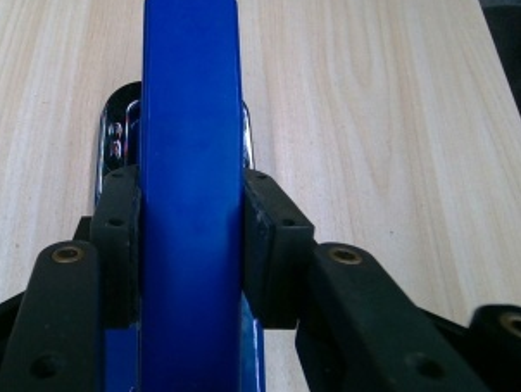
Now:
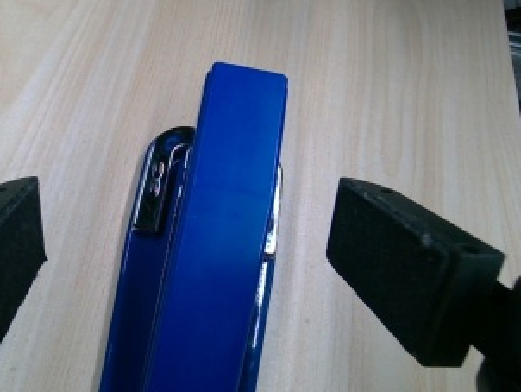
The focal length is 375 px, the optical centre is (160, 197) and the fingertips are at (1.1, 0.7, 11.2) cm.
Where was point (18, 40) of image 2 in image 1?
out of view
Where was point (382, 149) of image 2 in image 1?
[351, 62]
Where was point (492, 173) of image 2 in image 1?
[465, 68]
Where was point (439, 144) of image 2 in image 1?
[407, 48]
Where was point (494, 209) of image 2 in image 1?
[473, 101]
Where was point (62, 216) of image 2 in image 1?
[33, 181]
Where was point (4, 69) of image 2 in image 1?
out of view
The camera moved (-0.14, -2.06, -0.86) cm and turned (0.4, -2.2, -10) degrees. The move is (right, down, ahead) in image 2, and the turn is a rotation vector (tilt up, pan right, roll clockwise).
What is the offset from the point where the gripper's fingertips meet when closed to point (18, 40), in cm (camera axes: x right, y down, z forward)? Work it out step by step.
In image 1: out of view, so can't triangulate
Estimated depth ≈ 18.5 cm
Right of the camera = (x - centre x) · depth / focal length = (18 - 160) · 18.5 / 375 = -7.0 cm
Down from the camera = (y - centre y) · depth / focal length = (40 - 197) · 18.5 / 375 = -7.7 cm
Offset = (right, down, depth) - fingertips = (-7.0, -7.7, 18.5) - (1.1, 0.7, 11.2) = (-8.1, -8.4, 7.3) cm
Is that point where the fingertips would close? no
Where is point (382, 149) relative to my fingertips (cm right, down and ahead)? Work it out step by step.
In image 1: (351, 62)
Lens distortion: small
With the camera's turn undone = (351, 62) rotated by (-0.4, 2.2, 10) degrees = (390, 99)
Shift in y = 99 - 149 = -50 px
Pixels from centre = 99 - 197 = -98 px
Depth = (focal length · move down - pixels from centre · move ahead) / shift = (375 · (-2.06) - (-98) · (-0.86)) / (-50) = (-772.5 - 84.28) / (-50) = -856.78 / (-50) = 17.1 cm
Right of the camera = (x - centre x) · depth / focal length = (382 - 160) · 17.1 / 375 = 10.1 cm
Down from the camera = (y - centre y) · depth / focal length = (149 - 197) · 17.1 / 375 = -2.2 cm
Offset = (right, down, depth) - fingertips = (10.1, -2.2, 17.1) - (1.1, 0.7, 11.2) = (9.0, -2.9, 5.9) cm
Is that point where the fingertips would close? no
